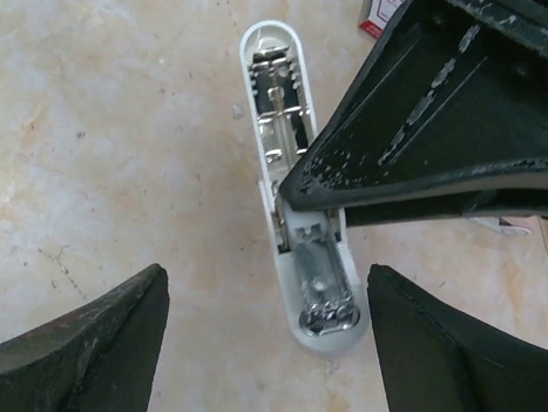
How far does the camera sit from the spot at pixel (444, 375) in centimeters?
8.5 centimetres

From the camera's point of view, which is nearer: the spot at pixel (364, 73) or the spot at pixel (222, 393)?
The spot at pixel (364, 73)

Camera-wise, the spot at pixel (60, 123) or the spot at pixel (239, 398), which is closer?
The spot at pixel (60, 123)

